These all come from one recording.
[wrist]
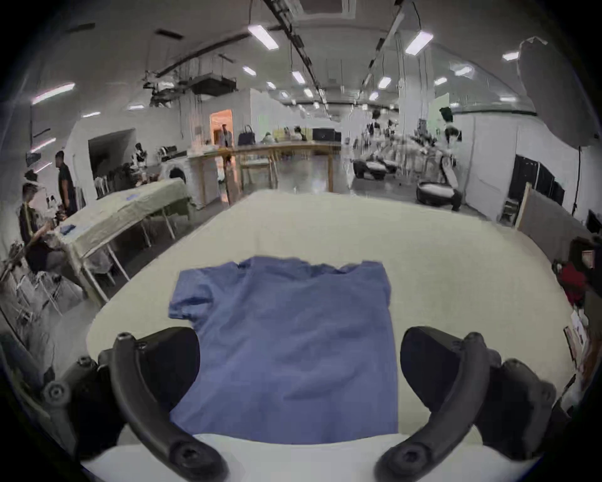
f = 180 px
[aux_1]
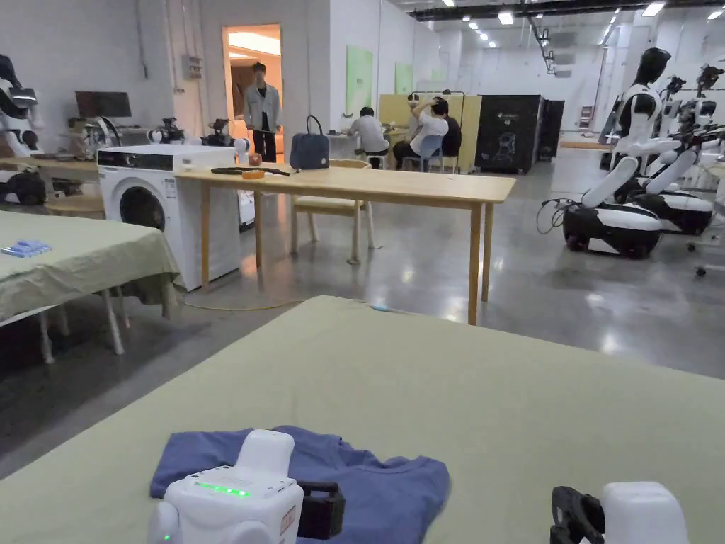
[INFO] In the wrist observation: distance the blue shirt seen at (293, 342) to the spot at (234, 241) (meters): 0.399
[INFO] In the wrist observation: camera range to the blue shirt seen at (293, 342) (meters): 0.263
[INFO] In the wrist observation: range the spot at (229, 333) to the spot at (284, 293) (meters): 0.137
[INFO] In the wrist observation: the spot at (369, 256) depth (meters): 0.464
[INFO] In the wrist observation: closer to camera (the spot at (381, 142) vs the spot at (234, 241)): spot at (234, 241)
